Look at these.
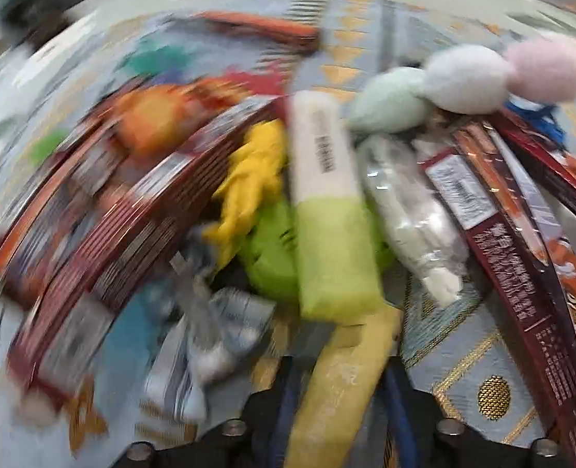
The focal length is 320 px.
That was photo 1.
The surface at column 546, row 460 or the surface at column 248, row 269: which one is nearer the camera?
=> the surface at column 546, row 460
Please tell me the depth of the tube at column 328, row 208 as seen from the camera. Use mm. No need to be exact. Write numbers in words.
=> one hundred four millimetres
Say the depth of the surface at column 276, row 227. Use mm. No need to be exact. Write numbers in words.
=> one hundred thirteen millimetres
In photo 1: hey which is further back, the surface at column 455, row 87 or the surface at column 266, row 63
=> the surface at column 266, row 63
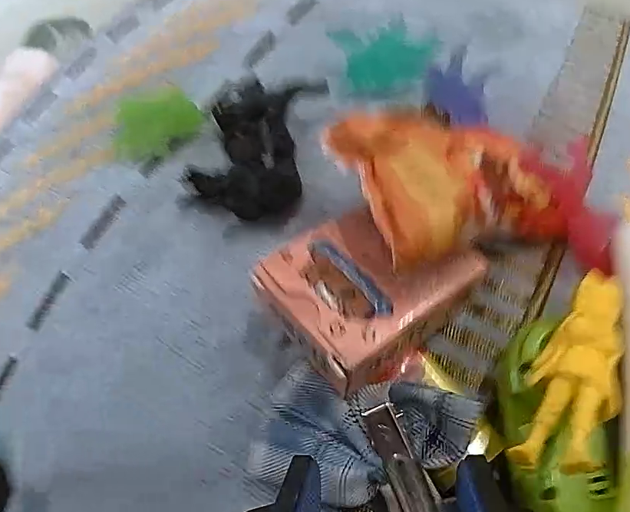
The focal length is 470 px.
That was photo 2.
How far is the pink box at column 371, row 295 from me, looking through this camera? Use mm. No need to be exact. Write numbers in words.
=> one hundred twenty-one millimetres
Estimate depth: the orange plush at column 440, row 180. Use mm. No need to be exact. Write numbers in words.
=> one hundred seventeen millimetres
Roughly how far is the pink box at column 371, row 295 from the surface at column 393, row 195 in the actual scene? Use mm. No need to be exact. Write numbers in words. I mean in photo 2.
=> twenty-six millimetres
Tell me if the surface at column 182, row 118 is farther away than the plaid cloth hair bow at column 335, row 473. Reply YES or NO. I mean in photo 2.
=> YES
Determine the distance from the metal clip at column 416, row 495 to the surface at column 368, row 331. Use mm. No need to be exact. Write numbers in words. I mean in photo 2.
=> forty-three millimetres
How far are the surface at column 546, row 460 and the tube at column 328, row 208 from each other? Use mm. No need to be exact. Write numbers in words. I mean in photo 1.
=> ninety-eight millimetres
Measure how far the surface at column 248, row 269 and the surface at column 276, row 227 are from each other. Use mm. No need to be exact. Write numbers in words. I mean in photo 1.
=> eighteen millimetres
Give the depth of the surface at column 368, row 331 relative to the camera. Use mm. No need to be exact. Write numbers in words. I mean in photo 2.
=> one hundred sixteen millimetres
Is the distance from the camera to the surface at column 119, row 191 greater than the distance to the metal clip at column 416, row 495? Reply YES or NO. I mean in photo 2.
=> YES
